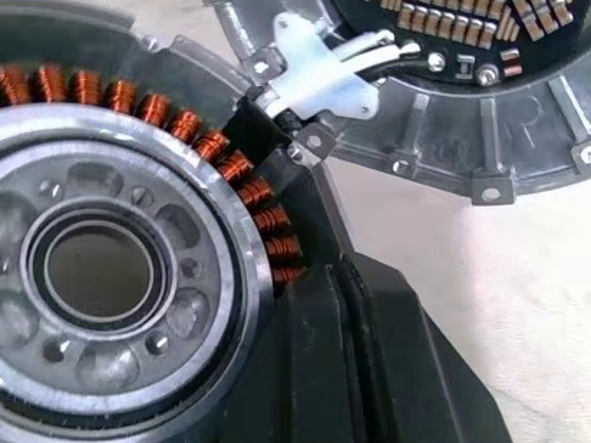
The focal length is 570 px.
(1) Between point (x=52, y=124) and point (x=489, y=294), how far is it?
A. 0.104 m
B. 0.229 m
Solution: A.
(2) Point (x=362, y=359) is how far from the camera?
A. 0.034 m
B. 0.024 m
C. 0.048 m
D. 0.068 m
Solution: D.
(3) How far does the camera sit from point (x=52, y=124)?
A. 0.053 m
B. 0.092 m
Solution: B.
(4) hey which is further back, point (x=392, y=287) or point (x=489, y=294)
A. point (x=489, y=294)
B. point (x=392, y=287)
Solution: A.
